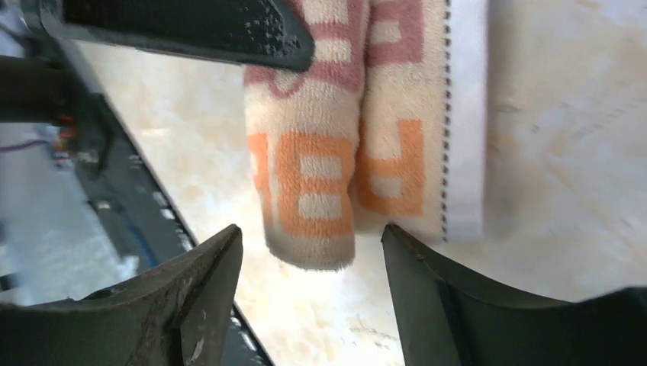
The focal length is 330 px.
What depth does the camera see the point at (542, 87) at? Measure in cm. 12.1 cm
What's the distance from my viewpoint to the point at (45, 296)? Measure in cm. 50.8 cm
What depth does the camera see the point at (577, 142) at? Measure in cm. 11.8 cm
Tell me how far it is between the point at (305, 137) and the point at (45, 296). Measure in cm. 60.7 cm
